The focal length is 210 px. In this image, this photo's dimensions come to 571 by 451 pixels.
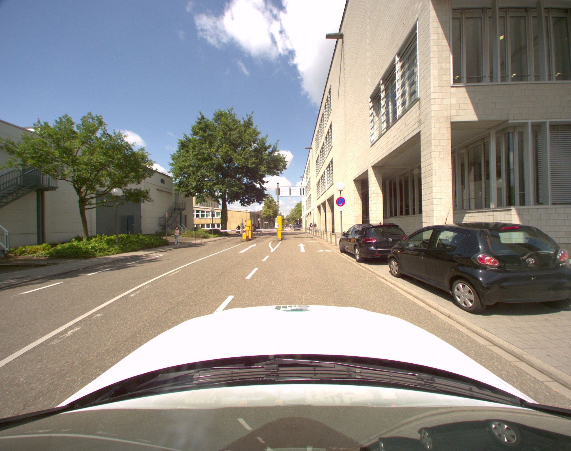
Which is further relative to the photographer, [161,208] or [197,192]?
[197,192]

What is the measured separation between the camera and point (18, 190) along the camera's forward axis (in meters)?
12.6

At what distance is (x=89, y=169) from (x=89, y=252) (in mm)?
4309

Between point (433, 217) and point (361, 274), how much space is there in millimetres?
3197

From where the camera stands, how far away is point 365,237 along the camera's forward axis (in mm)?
7744

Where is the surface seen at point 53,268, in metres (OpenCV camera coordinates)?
(-9.12, 1.71, 8.26)

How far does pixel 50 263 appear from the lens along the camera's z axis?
947 cm

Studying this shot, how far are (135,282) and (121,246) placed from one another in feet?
31.3

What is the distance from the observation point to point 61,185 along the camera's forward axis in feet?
53.2

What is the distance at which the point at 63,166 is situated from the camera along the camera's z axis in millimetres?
11864

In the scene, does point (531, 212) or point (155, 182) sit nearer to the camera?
point (531, 212)

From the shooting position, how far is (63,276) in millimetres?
7170

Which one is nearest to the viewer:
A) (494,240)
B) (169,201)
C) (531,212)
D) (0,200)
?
(494,240)

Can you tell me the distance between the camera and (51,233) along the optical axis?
15420mm

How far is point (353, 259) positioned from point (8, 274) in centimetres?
1258

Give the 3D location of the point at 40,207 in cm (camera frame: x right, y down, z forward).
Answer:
(-1644, -107, 1411)

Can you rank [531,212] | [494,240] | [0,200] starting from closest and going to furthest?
1. [494,240]
2. [531,212]
3. [0,200]

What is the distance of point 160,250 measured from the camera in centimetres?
1446

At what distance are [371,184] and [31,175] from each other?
22.2m

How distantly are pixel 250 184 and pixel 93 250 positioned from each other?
2511cm

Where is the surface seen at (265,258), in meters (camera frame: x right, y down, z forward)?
(-1.09, 1.53, 9.68)

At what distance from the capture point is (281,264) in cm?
815
